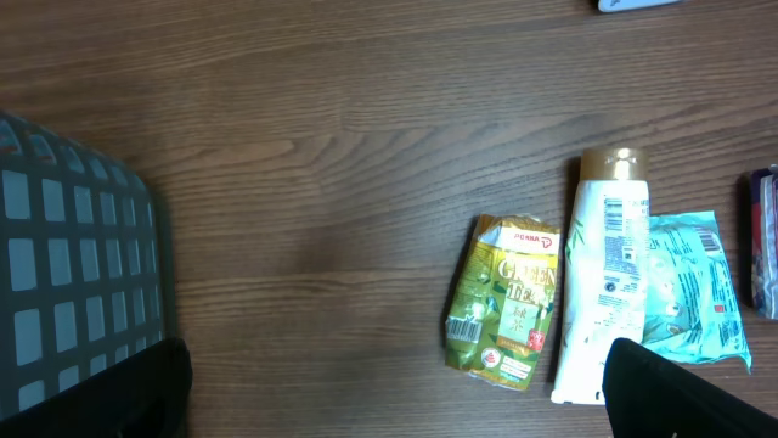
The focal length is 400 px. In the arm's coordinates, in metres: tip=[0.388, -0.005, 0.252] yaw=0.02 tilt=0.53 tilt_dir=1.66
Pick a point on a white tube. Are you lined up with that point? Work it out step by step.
White tube: at (605, 250)
Where the gripper would land: (401, 280)
Error right in the image ≈ 0.162 m
Error up in the image ≈ 0.028 m
Image right, in the arm's axes = (cos(yaw), sin(yaw)) = (cos(0.02), sin(0.02)) = (1.000, 0.020)
Image up, in the arm's axes = (-sin(yaw), cos(yaw)) = (-0.020, 1.000)
Move = error right * image right + error up * image up = 0.162 * (1.000, 0.020) + 0.028 * (-0.020, 1.000) = (0.161, 0.031) m
Target = tip + move = (0.388, -0.005) + (0.161, 0.031) = (0.549, 0.026) m
Length of the move = sqrt(0.161^2 + 0.031^2) = 0.164 m
Lined up (within 0.02 m)? 0.164 >= 0.02, so no
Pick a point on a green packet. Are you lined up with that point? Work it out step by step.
Green packet: at (499, 321)
Where the gripper would land: (401, 280)
Error right in the image ≈ 0.078 m
Error up in the image ≈ -0.030 m
Image right, in the arm's axes = (cos(yaw), sin(yaw)) = (cos(0.02), sin(0.02)) = (1.000, 0.020)
Image up, in the arm's axes = (-sin(yaw), cos(yaw)) = (-0.020, 1.000)
Move = error right * image right + error up * image up = 0.078 * (1.000, 0.020) + (-0.030) * (-0.020, 1.000) = (0.079, -0.028) m
Target = tip + move = (0.388, -0.005) + (0.079, -0.028) = (0.467, -0.033) m
Length of the move = sqrt(0.079^2 + (-0.028)^2) = 0.084 m
Lined up (within 0.02 m)? 0.084 >= 0.02, so no
